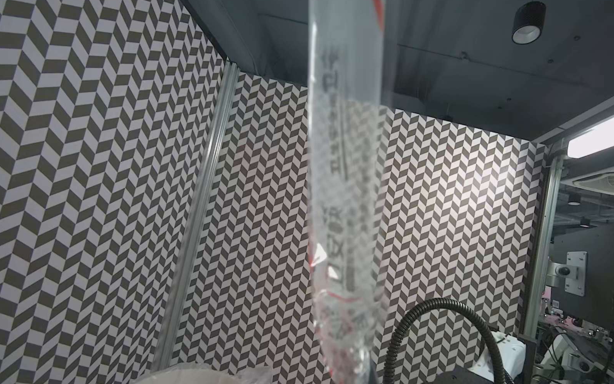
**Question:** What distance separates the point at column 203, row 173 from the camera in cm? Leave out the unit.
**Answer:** 79.7

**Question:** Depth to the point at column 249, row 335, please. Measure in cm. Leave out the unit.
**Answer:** 74.6

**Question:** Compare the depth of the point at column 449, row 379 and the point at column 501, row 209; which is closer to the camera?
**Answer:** point at column 449, row 379

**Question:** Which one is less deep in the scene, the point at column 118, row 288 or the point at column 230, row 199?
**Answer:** point at column 118, row 288

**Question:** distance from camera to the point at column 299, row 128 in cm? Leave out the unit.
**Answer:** 79.7

